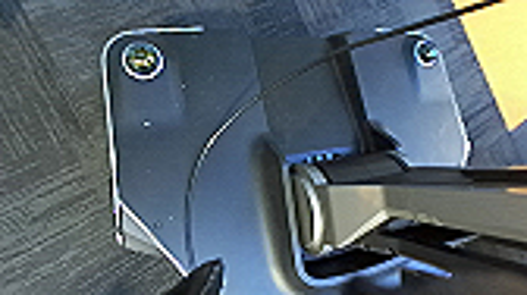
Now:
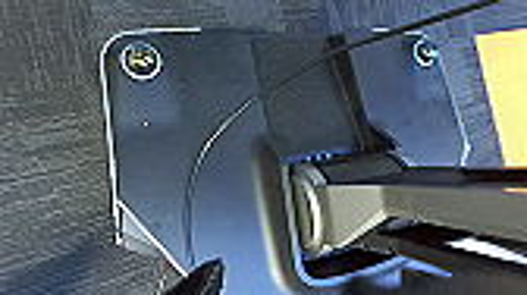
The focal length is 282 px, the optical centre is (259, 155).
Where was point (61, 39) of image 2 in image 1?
[30, 97]
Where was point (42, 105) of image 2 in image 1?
[33, 168]
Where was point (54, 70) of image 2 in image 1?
[34, 130]
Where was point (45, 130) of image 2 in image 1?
[44, 192]
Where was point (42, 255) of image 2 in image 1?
out of view
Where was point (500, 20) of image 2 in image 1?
out of view
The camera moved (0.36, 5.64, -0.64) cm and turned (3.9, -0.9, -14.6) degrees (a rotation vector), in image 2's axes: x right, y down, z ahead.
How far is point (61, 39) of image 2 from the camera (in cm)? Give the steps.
Same point in image 1: (30, 97)
Lens distortion: small
Corrected for the turn = (30, 97) rotated by (-3.9, 0.9, 14.6) degrees = (60, 64)
Shift in y = 64 - 39 = 25 px
Pixels from centre = 64 - 155 = -91 px
Depth = (focal length * move down - pixels from centre * move ahead) / shift = (282 * 5.64 - (-91) * (-0.64)) / 25 = (1590.48 - 58.24) / 25 = 1532.24 / 25 = 61.3 cm
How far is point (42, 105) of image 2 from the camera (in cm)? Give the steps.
Same point in image 1: (33, 168)
Lens distortion: small
Corrected for the turn = (33, 168) rotated by (-3.9, 0.9, 14.6) degrees = (42, 131)
Shift in y = 131 - 105 = 26 px
Pixels from centre = 131 - 155 = -24 px
Depth = (focal length * move down - pixels from centre * move ahead) / shift = (282 * 5.64 - (-24) * (-0.64)) / 26 = (1590.48 - 15.36) / 26 = 1575.12 / 26 = 60.6 cm
